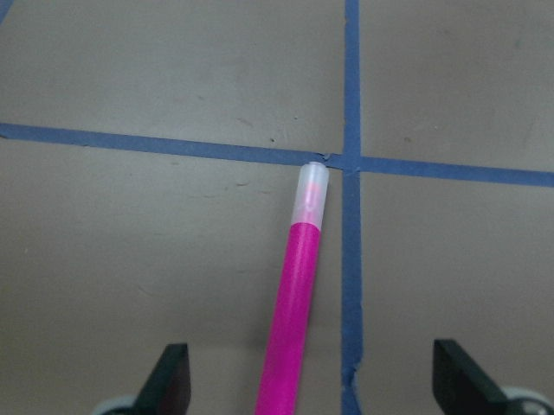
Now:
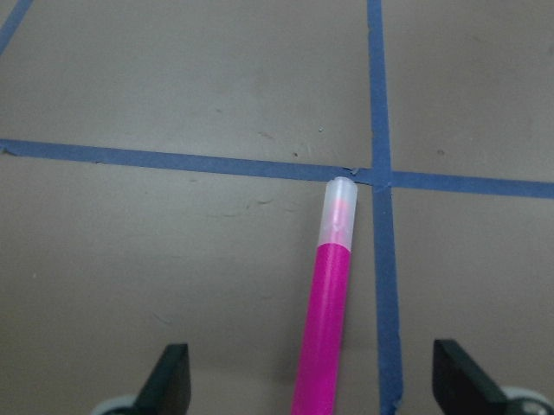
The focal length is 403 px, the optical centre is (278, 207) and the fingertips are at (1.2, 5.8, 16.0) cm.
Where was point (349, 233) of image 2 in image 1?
[320, 213]
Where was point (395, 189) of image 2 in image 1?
[363, 174]
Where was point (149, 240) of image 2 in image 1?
[133, 218]
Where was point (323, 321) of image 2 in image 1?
[292, 293]
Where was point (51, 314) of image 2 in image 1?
[43, 286]
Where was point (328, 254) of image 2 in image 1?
[300, 232]
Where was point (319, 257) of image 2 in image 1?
[292, 235]
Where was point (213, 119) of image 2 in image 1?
[195, 106]
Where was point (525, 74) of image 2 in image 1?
[491, 67]
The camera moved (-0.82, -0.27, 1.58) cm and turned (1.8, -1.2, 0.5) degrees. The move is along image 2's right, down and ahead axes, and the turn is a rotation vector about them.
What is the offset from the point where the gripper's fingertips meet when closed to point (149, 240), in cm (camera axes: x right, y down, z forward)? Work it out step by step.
Same point in image 1: (133, 218)
Lens distortion: small
Without the rotation = (133, 218) rotated by (-1.8, 1.2, -0.5) degrees = (142, 232)
Disparity in y = 232 − 240 = -8 px, too small to triangulate
Depth ≈ 19.6 cm
Right of the camera = (x − centre x) × depth / focal length = (149 − 278) × 19.6 / 403 = -6.3 cm
Down from the camera = (y − centre y) × depth / focal length = (240 − 207) × 19.6 / 403 = 1.6 cm
Offset = (right, down, depth) − fingertips = (-6.3, 1.6, 19.6) − (1.2, 5.8, 16.0) = (-7.5, -4.2, 3.6) cm
Between the fingers? no
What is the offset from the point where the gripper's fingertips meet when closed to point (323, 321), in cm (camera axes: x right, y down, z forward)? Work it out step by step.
Same point in image 1: (292, 293)
Lens distortion: small
Without the rotation = (292, 293) rotated by (-1.8, 1.2, -0.5) degrees = (301, 306)
Disparity in x = 301 − 323 = -22 px
Pixels from centre = 301 − 278 = 23 px
Depth = (focal length × move right − pixels from centre × move ahead) / disparity = (403 × (-0.82) − 23 × 1.58) / (-22) = (-330.46 − 36.34) / (-22) = -366.8 / (-22) = 16.7 cm
Right of the camera = (x − centre x) × depth / focal length = (323 − 278) × 16.7 / 403 = 1.9 cm
Down from the camera = (y − centre y) × depth / focal length = (321 − 207) × 16.7 / 403 = 4.7 cm
Offset = (right, down, depth) − fingertips = (1.9, 4.7, 16.7) − (1.2, 5.8, 16.0) = (0.7, -1.1, 0.7) cm
Between the fingers? maybe
